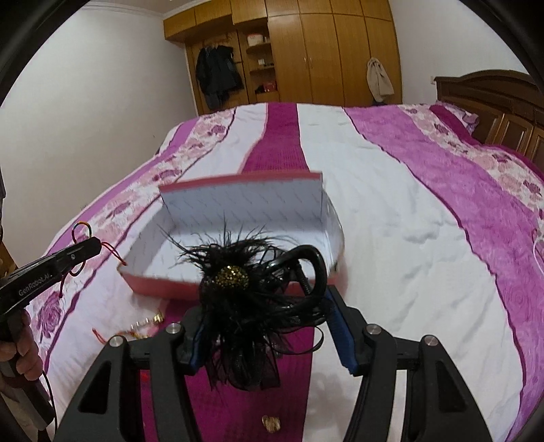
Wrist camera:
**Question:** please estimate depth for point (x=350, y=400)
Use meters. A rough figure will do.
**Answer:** About 0.12 m

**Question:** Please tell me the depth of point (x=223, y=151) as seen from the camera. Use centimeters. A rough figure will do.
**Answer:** About 73 cm

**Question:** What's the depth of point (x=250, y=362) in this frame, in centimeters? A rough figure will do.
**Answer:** About 8 cm

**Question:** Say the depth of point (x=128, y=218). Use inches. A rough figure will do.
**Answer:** About 16 in

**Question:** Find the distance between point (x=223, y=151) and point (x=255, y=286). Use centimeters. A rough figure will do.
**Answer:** About 74 cm

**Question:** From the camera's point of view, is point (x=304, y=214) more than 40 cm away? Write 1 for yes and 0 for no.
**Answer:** 0

